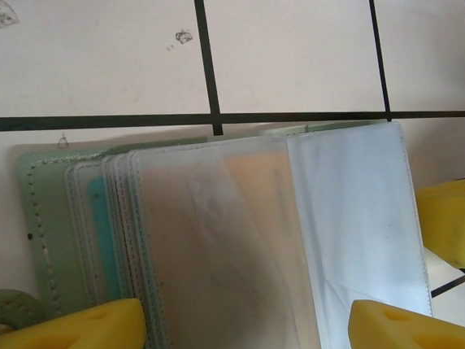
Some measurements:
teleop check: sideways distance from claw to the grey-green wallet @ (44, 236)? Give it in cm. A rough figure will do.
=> left 6
